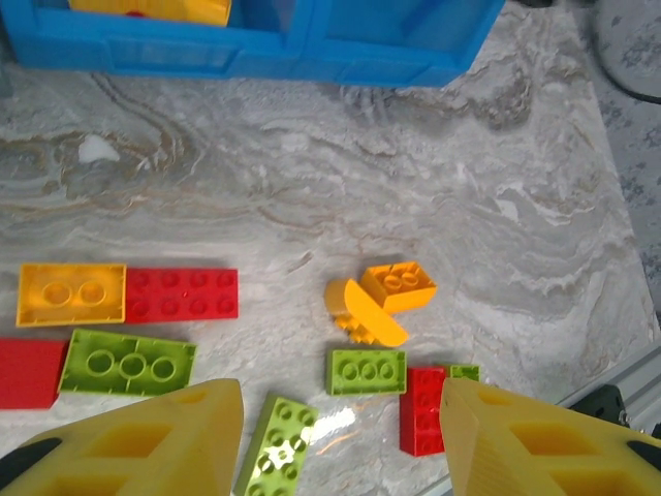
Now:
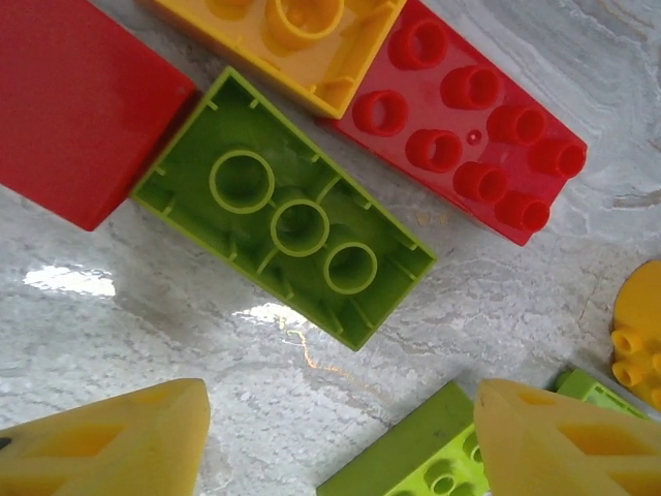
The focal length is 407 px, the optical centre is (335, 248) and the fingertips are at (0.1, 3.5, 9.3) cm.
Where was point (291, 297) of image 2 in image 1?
[143, 393]
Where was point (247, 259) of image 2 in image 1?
[119, 389]
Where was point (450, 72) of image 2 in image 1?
[159, 279]
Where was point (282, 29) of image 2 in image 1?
[86, 307]
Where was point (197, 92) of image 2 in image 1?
[67, 342]
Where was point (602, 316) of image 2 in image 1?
[326, 319]
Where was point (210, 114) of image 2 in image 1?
[75, 347]
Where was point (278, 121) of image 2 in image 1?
[101, 335]
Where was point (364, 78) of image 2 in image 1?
[125, 302]
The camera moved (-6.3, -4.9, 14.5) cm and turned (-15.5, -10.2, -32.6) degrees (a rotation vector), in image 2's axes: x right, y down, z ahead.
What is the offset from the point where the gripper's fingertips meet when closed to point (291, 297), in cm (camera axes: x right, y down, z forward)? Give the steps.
Same point in image 1: (143, 393)
Lens distortion: small
Corrected for the turn = (143, 393) rotated by (15.5, 10.2, 32.6) degrees = (212, 183)
Shift in y = 183 - 297 = -114 px
Pixels from centre = 183 - 248 = -65 px
Depth = (focal length × move down - pixels from centre × move ahead) / shift = (407 × (-4.9) - (-65) × 14.5) / (-114) = (-1994.3 - (-942.5)) / (-114) = -1051.8 / (-114) = 9.2 cm
Right of the camera = (x - centre x) × depth / focal length = (291 - 335) × 9.2 / 407 = -1.0 cm
Down from the camera = (y - centre y) × depth / focal length = (297 - 248) × 9.2 / 407 = 1.1 cm
From the fingertips = (right, down, depth) - fingertips = (-1.0, 1.1, 9.2) - (0.1, 3.5, 9.3) = (-1.1, -2.4, -0.1) cm
Between the fingers? no
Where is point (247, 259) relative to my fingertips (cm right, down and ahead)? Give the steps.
Same point in image 1: (119, 389)
Lens distortion: small
Corrected for the turn = (119, 389) rotated by (15.5, 10.2, 32.6) degrees = (196, 168)
Shift in y = 168 - 259 = -91 px
Pixels from centre = 168 - 248 = -80 px
Depth = (focal length × move down - pixels from centre × move ahead) / shift = (407 × (-4.9) - (-80) × 14.5) / (-91) = (-1994.3 - (-1160)) / (-91) = -834.3 / (-91) = 9.2 cm
Right of the camera = (x - centre x) × depth / focal length = (247 - 335) × 9.2 / 407 = -2.0 cm
Down from the camera = (y - centre y) × depth / focal length = (259 - 248) × 9.2 / 407 = 0.2 cm
From the fingertips = (right, down, depth) - fingertips = (-2.0, 0.2, 9.2) - (0.1, 3.5, 9.3) = (-2.1, -3.3, -0.1) cm
Between the fingers? no
